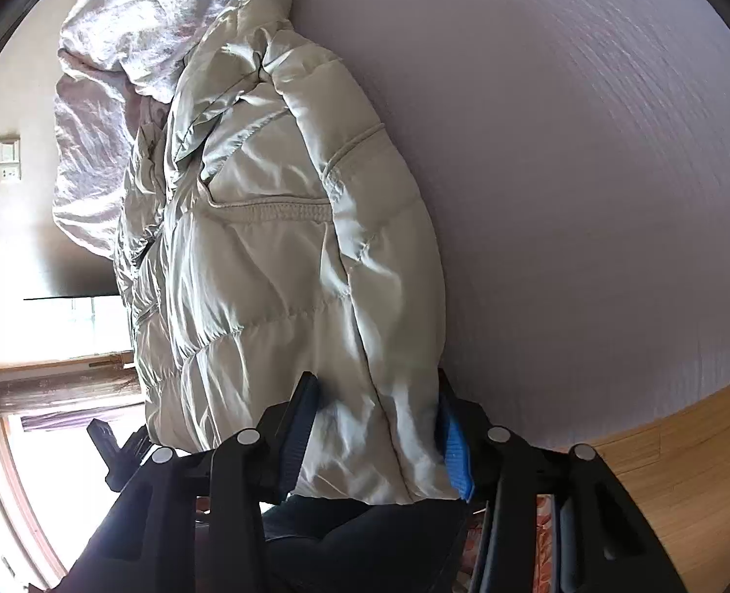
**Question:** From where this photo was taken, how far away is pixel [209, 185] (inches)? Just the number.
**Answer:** 6.6

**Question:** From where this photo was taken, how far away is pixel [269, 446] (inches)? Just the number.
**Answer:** 3.0

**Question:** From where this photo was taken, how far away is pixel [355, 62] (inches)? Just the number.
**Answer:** 4.8

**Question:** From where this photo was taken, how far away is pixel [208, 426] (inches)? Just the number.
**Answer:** 6.9

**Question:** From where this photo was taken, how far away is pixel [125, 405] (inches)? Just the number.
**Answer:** 72.6

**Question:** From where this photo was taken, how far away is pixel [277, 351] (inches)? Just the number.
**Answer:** 5.4

